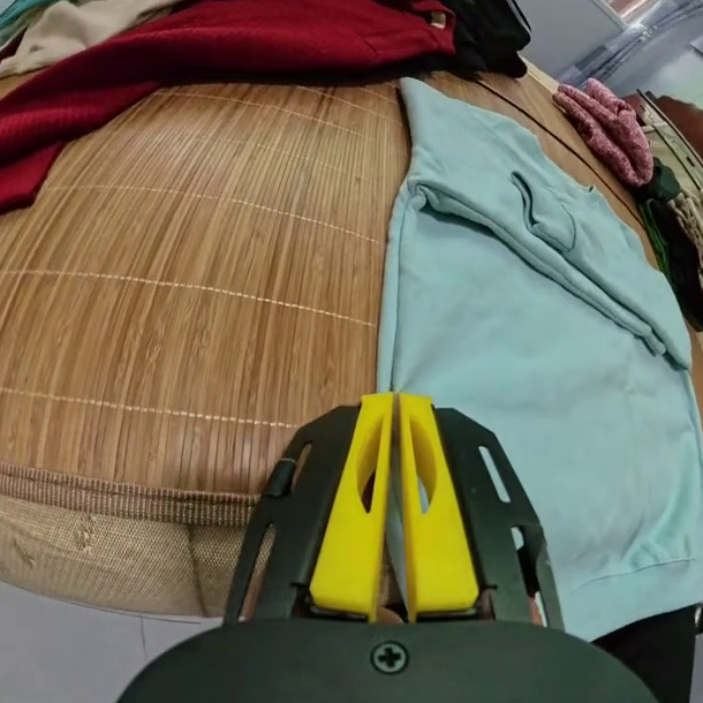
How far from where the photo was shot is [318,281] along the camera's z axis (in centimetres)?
20.3

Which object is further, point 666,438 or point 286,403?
point 666,438

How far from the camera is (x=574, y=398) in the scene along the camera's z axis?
0.842ft

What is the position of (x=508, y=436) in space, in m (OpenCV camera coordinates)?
(0.113, 0.059, 0.211)

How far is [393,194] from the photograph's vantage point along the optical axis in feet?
0.880

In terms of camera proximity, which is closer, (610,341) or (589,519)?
(589,519)

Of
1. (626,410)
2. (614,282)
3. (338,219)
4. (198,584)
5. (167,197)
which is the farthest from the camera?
(614,282)

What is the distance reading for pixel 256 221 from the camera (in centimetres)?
20.5

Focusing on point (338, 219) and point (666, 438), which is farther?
point (666, 438)

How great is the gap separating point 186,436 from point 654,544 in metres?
0.512

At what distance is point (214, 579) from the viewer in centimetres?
12.9

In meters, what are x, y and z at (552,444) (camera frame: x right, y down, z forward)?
(0.163, 0.071, 0.224)

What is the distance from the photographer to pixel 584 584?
21.5 cm

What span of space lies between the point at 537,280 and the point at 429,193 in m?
0.146

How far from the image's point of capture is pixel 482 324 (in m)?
0.244

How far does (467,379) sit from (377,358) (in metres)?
0.069

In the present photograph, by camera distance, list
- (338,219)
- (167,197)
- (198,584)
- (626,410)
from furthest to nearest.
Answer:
(626,410) → (338,219) → (167,197) → (198,584)

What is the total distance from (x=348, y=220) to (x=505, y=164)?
0.303m

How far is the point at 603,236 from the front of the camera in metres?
0.425

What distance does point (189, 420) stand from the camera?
14.6 centimetres

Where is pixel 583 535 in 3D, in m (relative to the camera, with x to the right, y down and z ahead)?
(0.205, 0.157, 0.208)

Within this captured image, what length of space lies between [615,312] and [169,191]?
0.499m

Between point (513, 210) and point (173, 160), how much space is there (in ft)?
1.058
